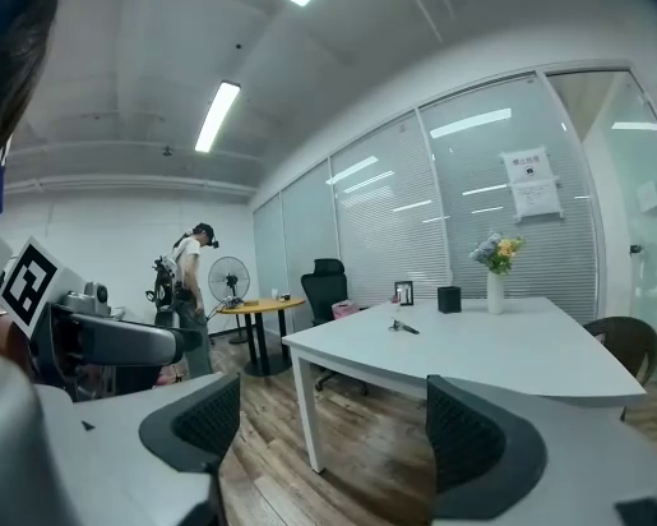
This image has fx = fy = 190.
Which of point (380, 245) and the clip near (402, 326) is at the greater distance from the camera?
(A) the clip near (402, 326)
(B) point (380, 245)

(B)

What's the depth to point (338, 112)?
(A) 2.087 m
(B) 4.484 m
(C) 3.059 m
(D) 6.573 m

(A)

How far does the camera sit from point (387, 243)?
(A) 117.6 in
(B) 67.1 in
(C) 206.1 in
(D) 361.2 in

(B)

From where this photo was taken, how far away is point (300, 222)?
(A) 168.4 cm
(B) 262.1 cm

(B)

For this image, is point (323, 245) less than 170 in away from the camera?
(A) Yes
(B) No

(A)

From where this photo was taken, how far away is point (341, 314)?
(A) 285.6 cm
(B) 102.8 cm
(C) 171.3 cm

(C)

